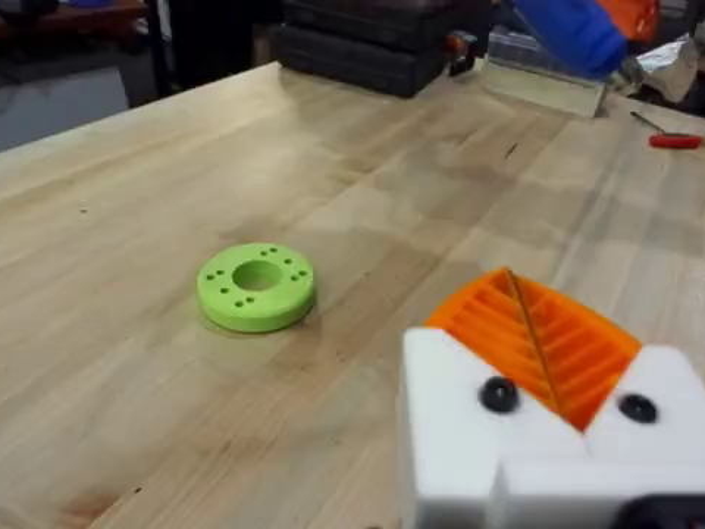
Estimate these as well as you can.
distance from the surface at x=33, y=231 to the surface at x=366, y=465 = 35.6 cm.
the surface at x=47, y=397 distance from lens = 34.0 cm.
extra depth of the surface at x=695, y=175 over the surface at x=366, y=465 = 34.0 cm.
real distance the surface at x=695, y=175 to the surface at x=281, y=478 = 63.2 cm.
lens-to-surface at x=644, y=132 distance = 75.2 cm.
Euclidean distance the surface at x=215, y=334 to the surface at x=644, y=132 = 67.7 cm.
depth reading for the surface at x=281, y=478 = 30.4 cm.
